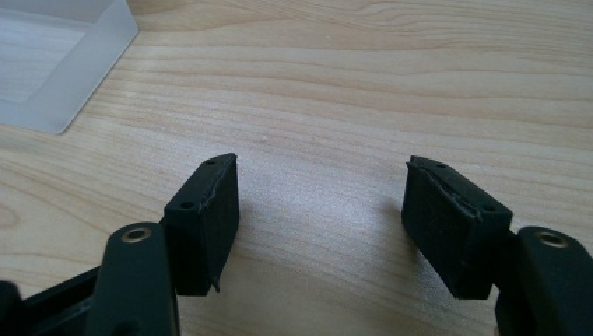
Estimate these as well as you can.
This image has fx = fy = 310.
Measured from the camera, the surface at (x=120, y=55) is 145 mm away.
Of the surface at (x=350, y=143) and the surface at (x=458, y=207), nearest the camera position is the surface at (x=458, y=207).
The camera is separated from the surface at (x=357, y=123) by 126 mm.
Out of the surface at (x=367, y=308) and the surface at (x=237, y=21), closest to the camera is the surface at (x=367, y=308).
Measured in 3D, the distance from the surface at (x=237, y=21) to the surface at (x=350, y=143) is 93 mm.
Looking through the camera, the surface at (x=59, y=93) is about 118 mm away.
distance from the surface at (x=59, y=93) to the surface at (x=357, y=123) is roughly 119 mm
